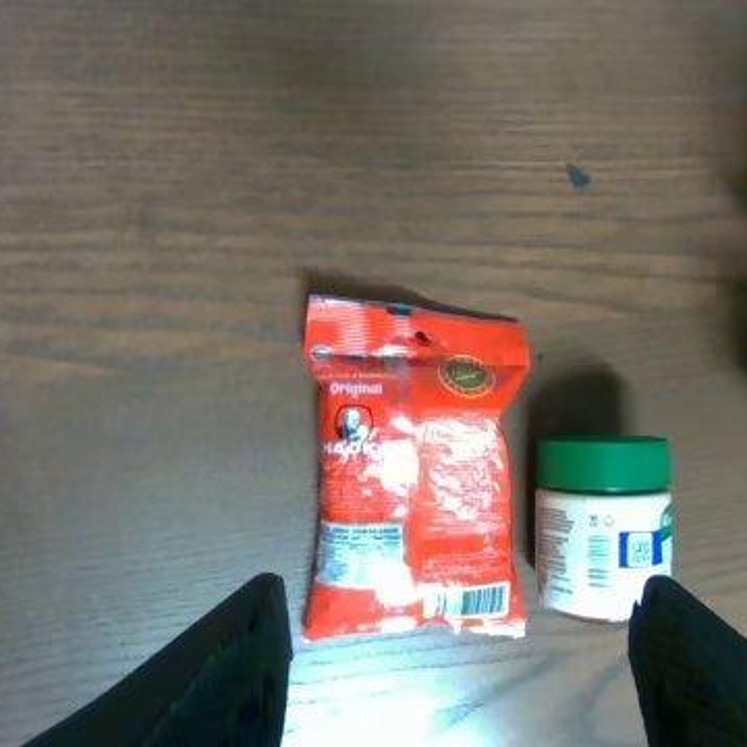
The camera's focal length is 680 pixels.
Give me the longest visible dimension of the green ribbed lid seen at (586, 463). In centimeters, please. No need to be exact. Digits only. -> 6
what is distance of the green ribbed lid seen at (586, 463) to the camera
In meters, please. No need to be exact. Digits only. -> 0.32
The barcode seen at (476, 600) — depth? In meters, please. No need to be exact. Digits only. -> 0.33
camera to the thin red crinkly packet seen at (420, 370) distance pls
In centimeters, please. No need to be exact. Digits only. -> 33
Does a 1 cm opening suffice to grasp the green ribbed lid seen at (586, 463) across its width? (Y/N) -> N.
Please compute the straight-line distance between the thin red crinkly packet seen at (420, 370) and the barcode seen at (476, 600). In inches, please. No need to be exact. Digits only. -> 5
